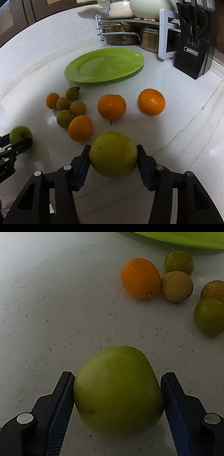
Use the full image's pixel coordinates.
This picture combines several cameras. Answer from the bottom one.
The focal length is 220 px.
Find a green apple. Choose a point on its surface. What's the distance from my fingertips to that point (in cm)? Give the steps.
Where the fingertips would meet: at (117, 379), depth ≈ 13.1 cm
Green apple: at (119, 395), depth ≈ 9.3 cm
Ahead = object depth - fingertip depth = 9.3 - 13.1 = -3.8 cm
Right of the fingertips ≈ 0.1 cm
Down from the fingertips ≈ -0.2 cm
Distance = √(ahead² + right² + down²) = √((-3.8)² + 0.1² + (-0.2)²) = 3.8 cm
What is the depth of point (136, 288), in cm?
17.2
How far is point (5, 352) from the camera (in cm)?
15.2
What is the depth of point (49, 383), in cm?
14.1
